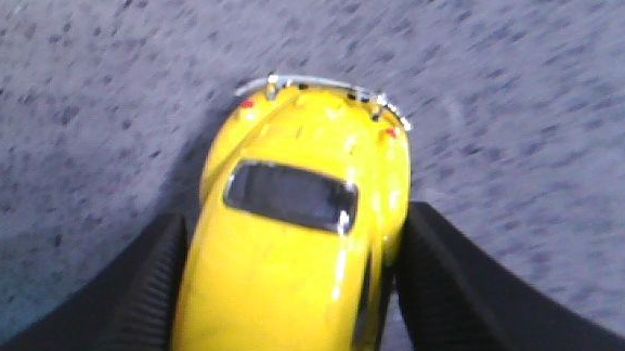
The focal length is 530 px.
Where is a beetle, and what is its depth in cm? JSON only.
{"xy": [282, 303], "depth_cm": 9.0}
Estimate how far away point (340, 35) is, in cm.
13.9
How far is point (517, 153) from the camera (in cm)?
13.1
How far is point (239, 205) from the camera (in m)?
0.097
